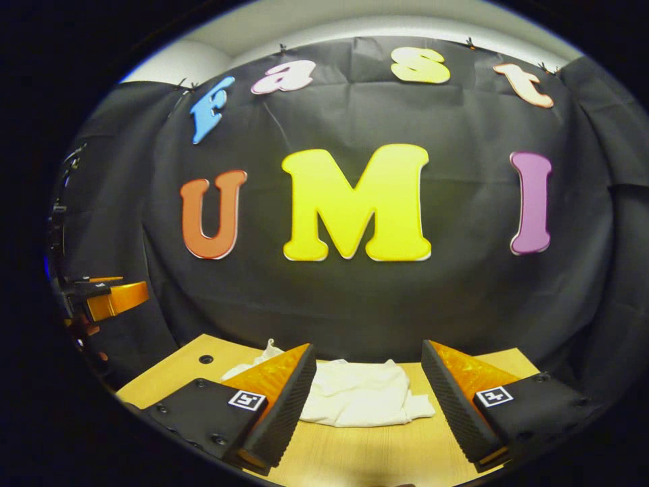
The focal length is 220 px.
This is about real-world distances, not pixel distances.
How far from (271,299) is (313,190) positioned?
355 millimetres

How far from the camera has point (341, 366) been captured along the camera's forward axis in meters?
0.519

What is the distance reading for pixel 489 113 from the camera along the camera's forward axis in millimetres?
376

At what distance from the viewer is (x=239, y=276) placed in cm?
61.6

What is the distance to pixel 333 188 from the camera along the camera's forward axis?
0.508 meters

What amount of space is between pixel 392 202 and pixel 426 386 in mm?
523

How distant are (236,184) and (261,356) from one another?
0.593m

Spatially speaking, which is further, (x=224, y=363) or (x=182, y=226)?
(x=182, y=226)

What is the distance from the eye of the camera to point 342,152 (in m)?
0.506

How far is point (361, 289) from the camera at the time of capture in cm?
50.9

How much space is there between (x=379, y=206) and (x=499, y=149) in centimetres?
38.2

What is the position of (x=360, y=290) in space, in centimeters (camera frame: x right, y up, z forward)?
(8.5, -13.0, 50.9)

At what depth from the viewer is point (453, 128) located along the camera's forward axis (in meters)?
0.418

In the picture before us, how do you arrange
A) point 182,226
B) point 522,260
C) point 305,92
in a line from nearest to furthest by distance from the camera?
point 522,260
point 305,92
point 182,226

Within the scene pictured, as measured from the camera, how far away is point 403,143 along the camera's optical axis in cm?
45.8

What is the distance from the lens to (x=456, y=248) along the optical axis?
1.412 feet

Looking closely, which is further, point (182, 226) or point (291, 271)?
point (182, 226)

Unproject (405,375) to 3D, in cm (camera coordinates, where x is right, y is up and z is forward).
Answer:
(19.0, -38.8, 43.2)

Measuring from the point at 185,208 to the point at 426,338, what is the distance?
0.930 metres

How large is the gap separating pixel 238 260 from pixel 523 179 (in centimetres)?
83.3

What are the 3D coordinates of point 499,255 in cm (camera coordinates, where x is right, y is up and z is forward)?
(41.7, -3.0, 39.6)

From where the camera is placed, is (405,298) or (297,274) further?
(297,274)

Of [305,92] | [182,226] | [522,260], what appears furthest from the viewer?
[182,226]
